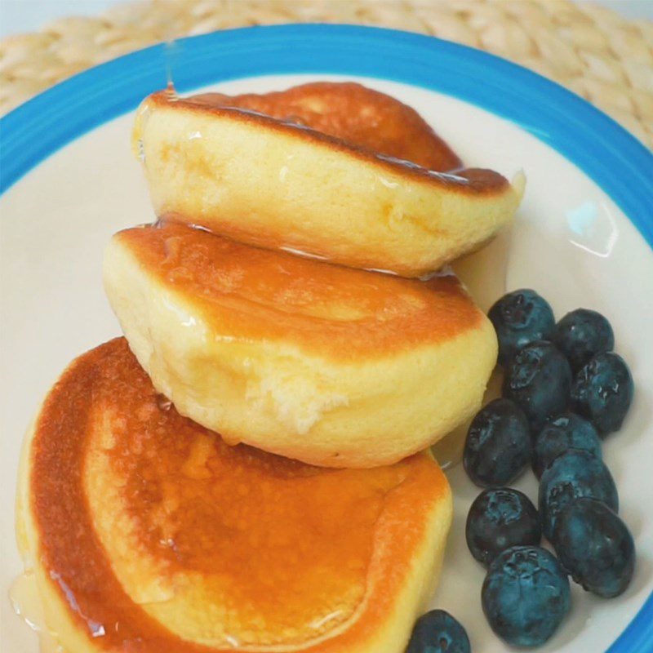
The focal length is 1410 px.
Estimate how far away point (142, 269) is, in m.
0.272
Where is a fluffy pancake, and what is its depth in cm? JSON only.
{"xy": [319, 175], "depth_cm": 27.1}
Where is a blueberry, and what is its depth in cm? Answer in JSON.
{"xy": [526, 595], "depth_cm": 25.8}
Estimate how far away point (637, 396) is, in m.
0.290
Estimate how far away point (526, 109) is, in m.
0.336
